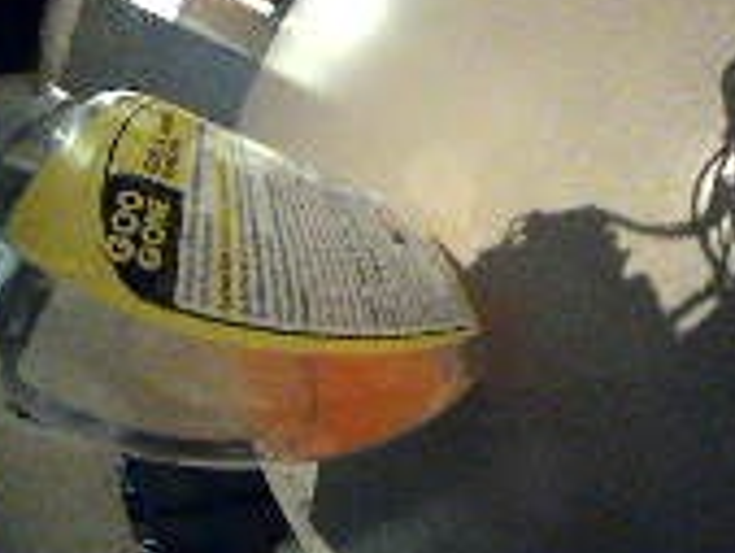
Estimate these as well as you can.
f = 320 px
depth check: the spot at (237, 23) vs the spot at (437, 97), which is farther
spot at (237, 23)

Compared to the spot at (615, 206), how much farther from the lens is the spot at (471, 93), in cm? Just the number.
5.0

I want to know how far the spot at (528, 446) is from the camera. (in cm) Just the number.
8.8

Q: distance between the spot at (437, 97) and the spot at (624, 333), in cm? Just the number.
13.0

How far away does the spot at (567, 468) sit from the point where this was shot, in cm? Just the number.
7.7

